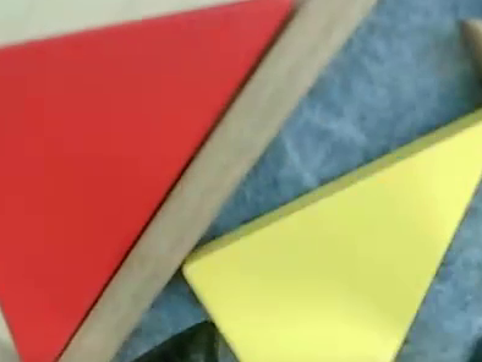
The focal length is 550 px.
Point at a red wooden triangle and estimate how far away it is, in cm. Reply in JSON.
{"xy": [82, 149], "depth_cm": 10.2}
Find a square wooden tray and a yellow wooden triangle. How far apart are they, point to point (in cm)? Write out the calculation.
Square wooden tray: at (252, 112), depth ≈ 10.0 cm
Yellow wooden triangle: at (350, 296), depth ≈ 10.9 cm
Difference in the image plane ≈ 3.9 cm
Depth difference = 10.9 − 10.0 = 0.9 cm
Total distance = √(difference in the image plane² + depth difference²) = √(3.9² + 0.9²) = 4.0 cm
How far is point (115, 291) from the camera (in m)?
0.11
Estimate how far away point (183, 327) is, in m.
0.13
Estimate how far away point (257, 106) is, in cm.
10.0
